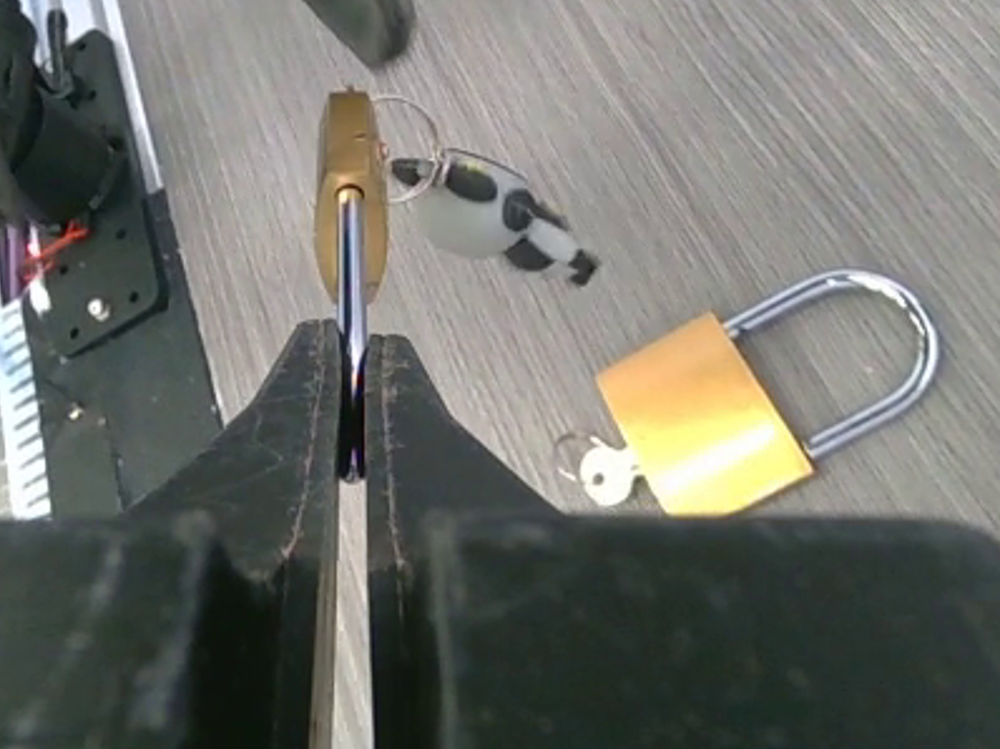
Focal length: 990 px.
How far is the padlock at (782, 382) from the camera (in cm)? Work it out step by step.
Physical size ~ 13.0 cm
Opposite edges: (584, 482), (926, 311)
Apparent size = sqrt((926 - 584)**2 + (482 - 311)**2) = 382 px
Distance = focal length * physical size / apparent size = 990 * 13.0 / 382 = 33.7 cm
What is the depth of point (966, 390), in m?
0.32
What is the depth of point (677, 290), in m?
0.38
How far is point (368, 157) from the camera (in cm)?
16.7
